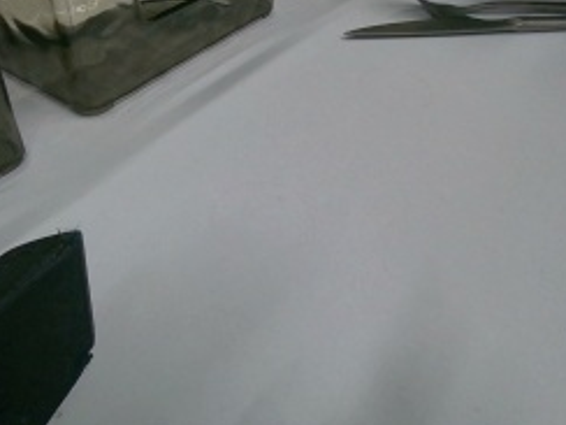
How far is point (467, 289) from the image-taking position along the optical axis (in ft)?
0.57

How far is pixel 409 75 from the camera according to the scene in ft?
0.90

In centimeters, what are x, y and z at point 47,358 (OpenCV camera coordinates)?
(-3.4, 2.1, 7.3)

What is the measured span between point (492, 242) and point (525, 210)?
28 millimetres

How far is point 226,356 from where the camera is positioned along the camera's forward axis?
0.15 meters

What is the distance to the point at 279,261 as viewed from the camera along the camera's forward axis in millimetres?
176

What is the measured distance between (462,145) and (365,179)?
0.187 feet

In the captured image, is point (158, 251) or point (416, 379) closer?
point (416, 379)

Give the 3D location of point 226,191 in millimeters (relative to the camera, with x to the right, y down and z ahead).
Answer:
(-22, -8, 199)

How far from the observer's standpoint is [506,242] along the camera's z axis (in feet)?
0.63

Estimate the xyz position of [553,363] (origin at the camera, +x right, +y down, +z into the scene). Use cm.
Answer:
(8.6, 4.8, 15.7)

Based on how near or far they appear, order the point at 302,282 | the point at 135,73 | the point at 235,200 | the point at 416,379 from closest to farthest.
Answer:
the point at 416,379 → the point at 302,282 → the point at 235,200 → the point at 135,73

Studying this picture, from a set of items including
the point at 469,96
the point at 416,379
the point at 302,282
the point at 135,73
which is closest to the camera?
the point at 416,379

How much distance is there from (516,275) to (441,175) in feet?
0.18

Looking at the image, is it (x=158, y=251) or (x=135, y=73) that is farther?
(x=135, y=73)

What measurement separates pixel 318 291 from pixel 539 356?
73 millimetres

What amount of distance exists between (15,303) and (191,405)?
0.276ft

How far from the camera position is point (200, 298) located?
0.535 feet

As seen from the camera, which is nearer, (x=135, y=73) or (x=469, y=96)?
(x=135, y=73)

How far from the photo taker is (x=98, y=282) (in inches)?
6.47

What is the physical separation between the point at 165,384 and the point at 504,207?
0.15 m

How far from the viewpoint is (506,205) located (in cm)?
20.6

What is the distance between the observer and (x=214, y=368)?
147mm
